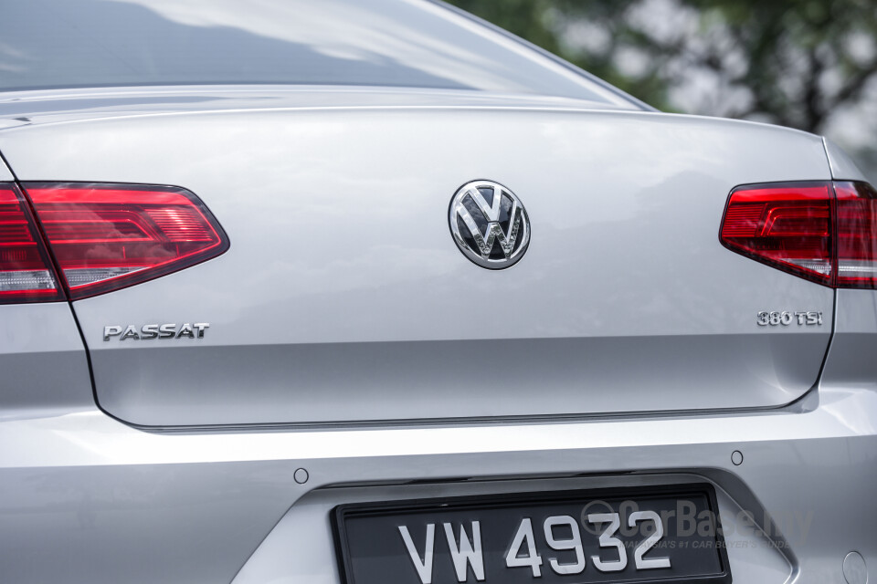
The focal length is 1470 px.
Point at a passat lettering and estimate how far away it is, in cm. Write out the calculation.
Pixel: (156, 331)
Edge pixels: (103, 333), (209, 326)
Span in pixels = √((209 - 103)² + (333 - 326)²) = 106 px
True span ≈ 12.7 cm
Depth = focal length · true span / span in pixels = 1470 · 12.7 / 106 = 176.1 cm
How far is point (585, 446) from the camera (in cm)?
187.6
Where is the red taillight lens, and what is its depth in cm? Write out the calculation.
Pixel: (123, 232)
Edge pixels: (43, 228), (226, 237)
Span in pixels = √((226 - 43)² + (237 - 228)²) = 183 px
True span ≈ 22.0 cm
Depth = focal length · true span / span in pixels = 1470 · 22.0 / 183 = 176.7 cm
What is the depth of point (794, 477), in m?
1.94
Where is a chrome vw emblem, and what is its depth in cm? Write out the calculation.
Pixel: (489, 224)
Edge pixels: (466, 183), (512, 264)
Span in pixels = √((512 - 466)² + (264 - 183)²) = 93 px
True span ≈ 11.7 cm
Depth = focal length · true span / span in pixels = 1470 · 11.7 / 93 = 184.9 cm
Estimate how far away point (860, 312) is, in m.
2.02
